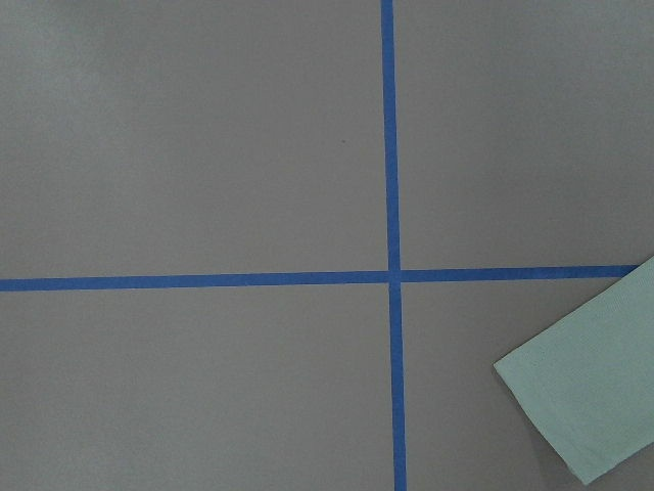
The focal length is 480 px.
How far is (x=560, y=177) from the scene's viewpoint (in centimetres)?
38.4

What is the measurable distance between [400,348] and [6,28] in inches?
16.25

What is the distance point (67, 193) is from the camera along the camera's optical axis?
1.259 ft

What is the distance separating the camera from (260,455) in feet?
1.257

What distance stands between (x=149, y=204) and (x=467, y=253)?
0.259m

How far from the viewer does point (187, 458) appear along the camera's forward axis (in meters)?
0.383

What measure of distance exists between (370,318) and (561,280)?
15.7 cm

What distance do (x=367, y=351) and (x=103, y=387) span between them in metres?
0.215

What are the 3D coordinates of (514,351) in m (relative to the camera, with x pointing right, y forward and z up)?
(0.150, 0.381, -0.083)

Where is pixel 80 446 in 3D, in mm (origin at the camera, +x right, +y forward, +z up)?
(-200, 384, -161)

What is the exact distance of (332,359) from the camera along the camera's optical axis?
38.3cm

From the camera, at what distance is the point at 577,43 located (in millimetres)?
384

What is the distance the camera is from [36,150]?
0.384m

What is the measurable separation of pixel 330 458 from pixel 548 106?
0.334 m

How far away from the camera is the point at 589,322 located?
1.248 feet

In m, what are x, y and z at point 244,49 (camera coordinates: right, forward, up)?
(-0.067, 0.384, 0.160)

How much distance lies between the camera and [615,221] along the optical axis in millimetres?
384

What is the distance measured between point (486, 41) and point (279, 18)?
16.9cm
